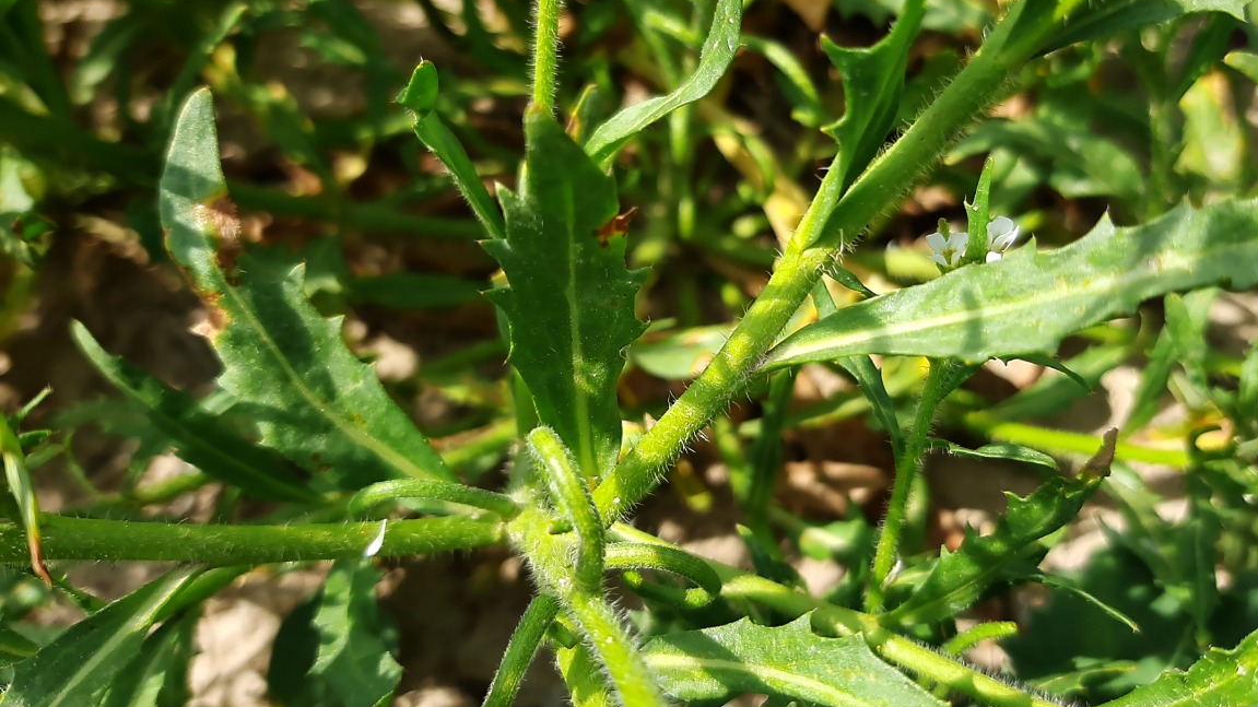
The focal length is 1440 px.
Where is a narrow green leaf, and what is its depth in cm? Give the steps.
Pixel: (279, 331)
Endpoints: (166, 157), (376, 480)
Span in the image = sqrt((376 - 166)^2 + (480 - 157)^2) = 385 px
Actual span: about 4.2 cm
Distance = focal length * actual span / span in the image = 1440 * 4.2 / 385 = 15.7 cm
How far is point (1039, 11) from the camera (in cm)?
15.2
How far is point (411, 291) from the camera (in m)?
0.22
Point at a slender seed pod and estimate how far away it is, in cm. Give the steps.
Pixel: (431, 492)
Endpoints: (351, 496), (518, 505)
Span in the image = sqrt((518 - 351)^2 + (505 - 496)^2) = 167 px
Actual span: about 1.7 cm
Distance = focal length * actual span / span in the image = 1440 * 1.7 / 167 = 14.7 cm
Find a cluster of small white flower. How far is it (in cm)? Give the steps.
Pixel: (959, 243)
Endpoints: (933, 252), (1019, 232)
Span in the image = sqrt((1019 - 933)^2 + (252 - 232)^2) = 88 px
Actual span: about 1.1 cm
Distance = focal length * actual span / span in the image = 1440 * 1.1 / 88 = 18.0 cm
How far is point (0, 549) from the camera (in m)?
0.14
